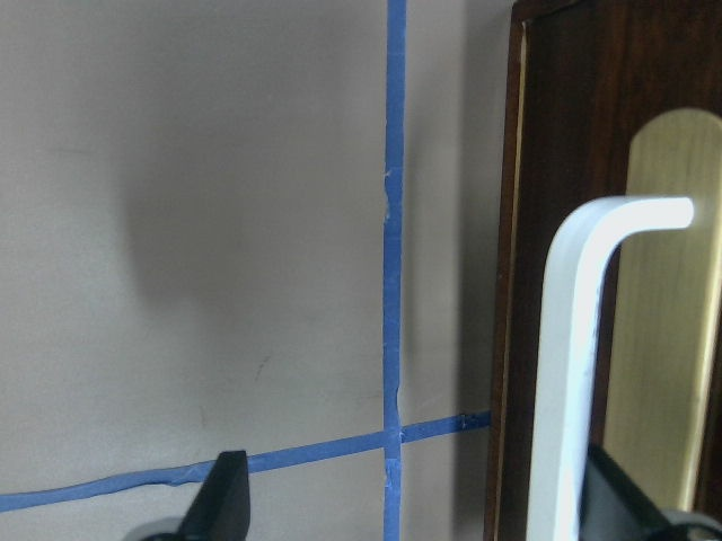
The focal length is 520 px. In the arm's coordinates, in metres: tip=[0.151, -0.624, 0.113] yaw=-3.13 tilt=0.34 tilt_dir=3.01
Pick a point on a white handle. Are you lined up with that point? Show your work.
White handle: pixel (575, 362)
Where the gripper would land: (314, 351)
Gap right in the picture ~ 0.042 m
Gap up in the picture ~ 0.034 m (as if seen from straight overhead; perspective puts the point's pixel below the landing spot)
Picture right, in the arm's axes = (cos(yaw), sin(yaw)) = (cos(-3.13), sin(-3.13)) = (-1.000, -0.012)
Picture up, in the arm's axes = (-sin(yaw), cos(yaw)) = (0.012, -1.000)
Move = gap right * picture right + gap up * picture up = 0.042 * (-1.000, -0.012) + 0.034 * (0.012, -1.000) = (-0.042, -0.035) m
Target = tip + move = (0.151, -0.624) + (-0.042, -0.035) = (0.109, -0.659) m
Length of the move = sqrt((-0.042)**2 + (-0.035)**2) = 0.055 m
Lined up (within 0.02 m)? 0.055 >= 0.02, so no
